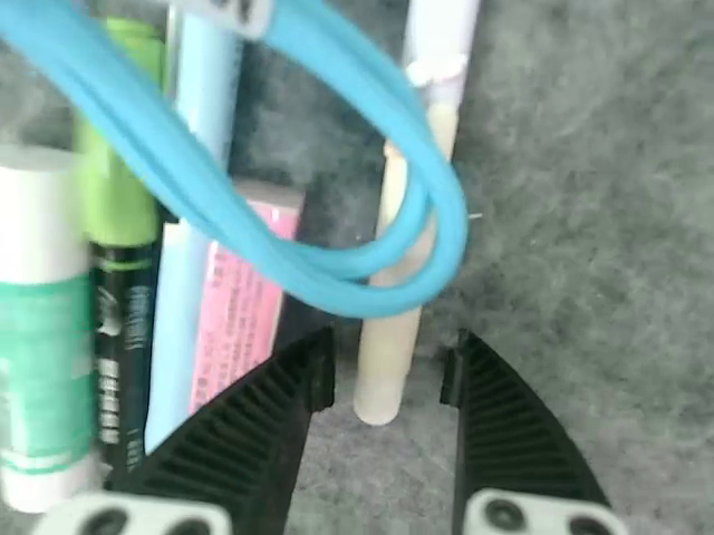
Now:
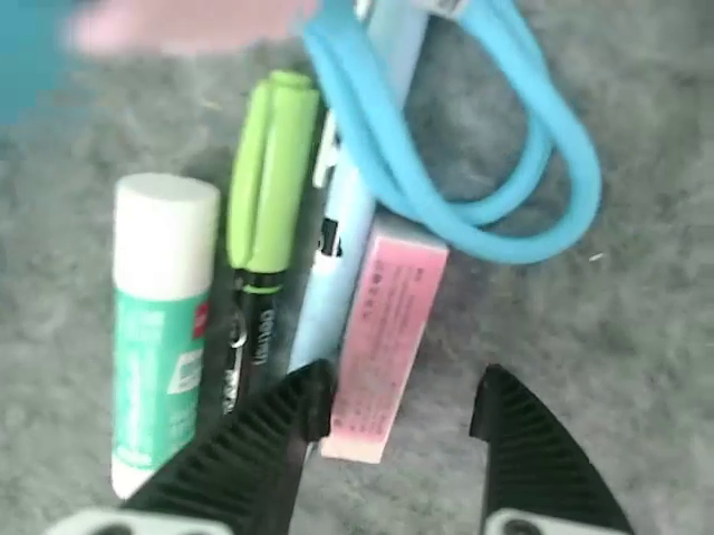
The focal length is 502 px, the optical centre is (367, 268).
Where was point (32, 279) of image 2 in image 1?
out of view
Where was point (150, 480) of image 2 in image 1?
on the gripper
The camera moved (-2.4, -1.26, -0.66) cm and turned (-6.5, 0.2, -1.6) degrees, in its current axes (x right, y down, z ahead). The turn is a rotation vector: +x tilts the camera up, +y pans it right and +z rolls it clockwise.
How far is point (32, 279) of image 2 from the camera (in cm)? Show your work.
In image 1: out of view, so can't triangulate
Estimated depth: about 13.7 cm
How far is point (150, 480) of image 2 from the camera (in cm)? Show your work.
In image 1: it moves with the camera, so can't triangulate
Estimated depth: about 8.5 cm
